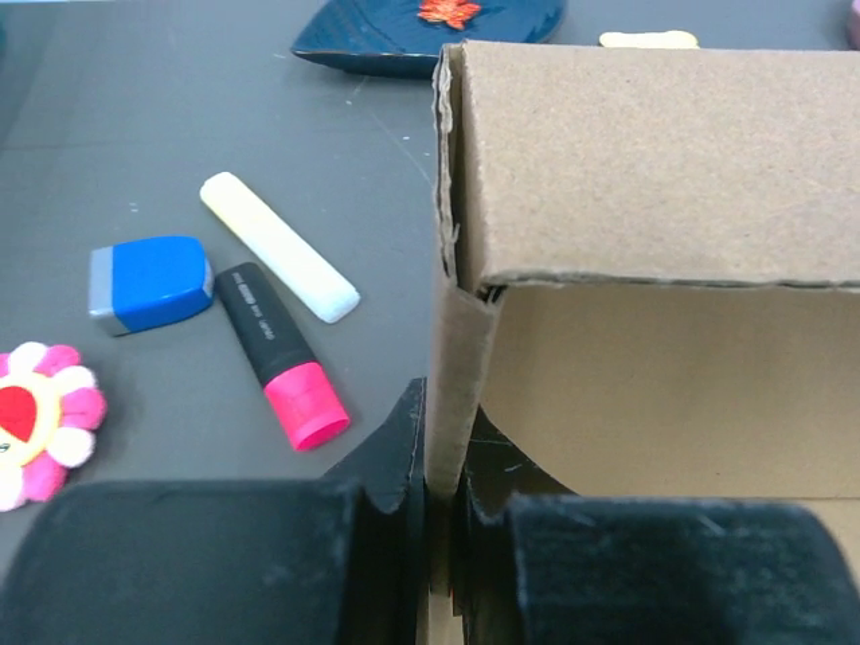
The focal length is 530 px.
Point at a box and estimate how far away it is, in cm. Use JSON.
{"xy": [649, 207], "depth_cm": 6.3}
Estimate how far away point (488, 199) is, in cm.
6.3
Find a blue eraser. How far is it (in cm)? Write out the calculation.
Position in the image: (151, 282)
Edge pixels: (140, 239), (157, 325)
Apparent size = √((157 - 140)² + (325 - 239)²) = 88 px
Real size ≈ 4.5 cm
Distance from the camera = focal length × real size / apparent size = 530 × 4.5 / 88 = 27.1 cm
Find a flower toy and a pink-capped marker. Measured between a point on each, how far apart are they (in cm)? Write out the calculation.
Flower toy: pixel (51, 402), depth ≈ 21.5 cm
Pink-capped marker: pixel (305, 403), depth ≈ 22.4 cm
Gap in the image plane ≈ 10.4 cm
Depth gap = 22.4 - 21.5 = 0.9 cm
Distance = √(gap in the image plane² + depth gap²) = √(10.4² + 0.9²) = 10.4 cm
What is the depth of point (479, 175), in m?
0.067
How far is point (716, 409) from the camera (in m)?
0.175
